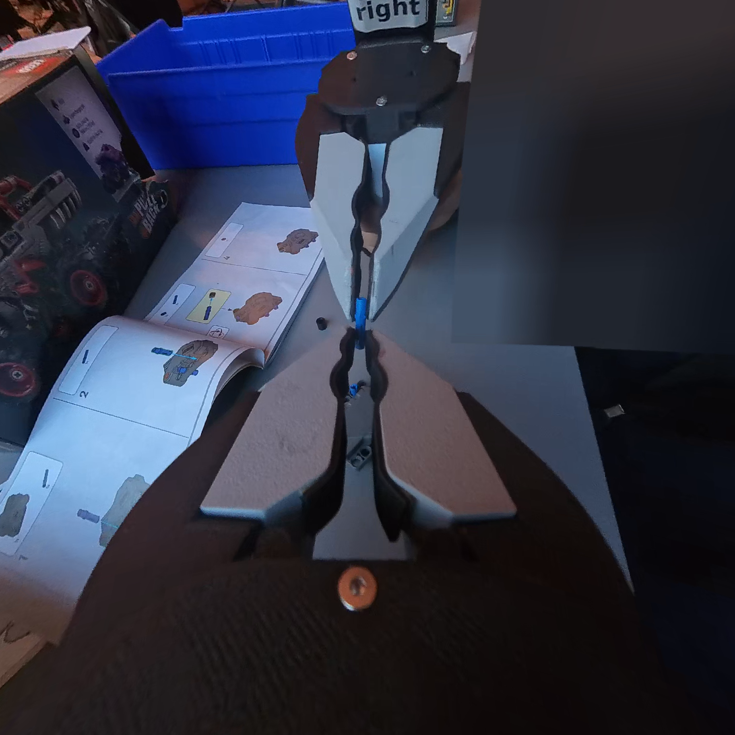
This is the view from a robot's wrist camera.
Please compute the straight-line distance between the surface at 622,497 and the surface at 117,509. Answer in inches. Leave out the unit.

13

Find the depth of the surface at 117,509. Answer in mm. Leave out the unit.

187

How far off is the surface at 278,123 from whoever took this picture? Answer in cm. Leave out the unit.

36

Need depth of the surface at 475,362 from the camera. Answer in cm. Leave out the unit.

24

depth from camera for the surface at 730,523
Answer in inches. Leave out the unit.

7

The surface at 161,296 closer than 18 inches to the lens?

Yes.

